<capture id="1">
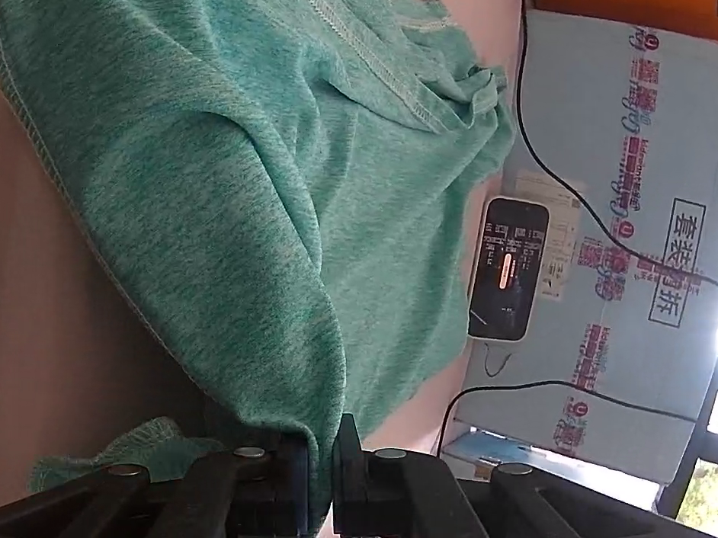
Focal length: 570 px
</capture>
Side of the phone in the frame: right.
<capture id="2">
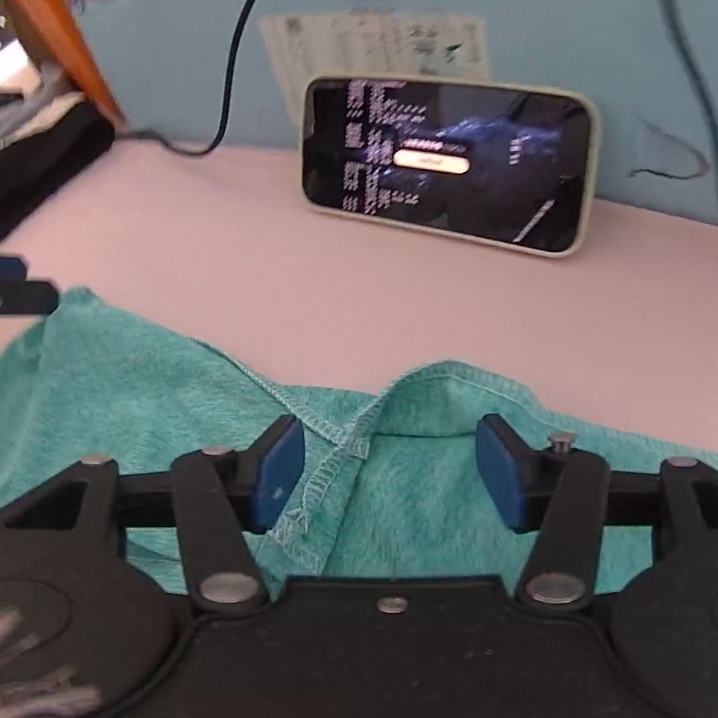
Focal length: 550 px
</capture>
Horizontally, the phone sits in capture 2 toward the right.
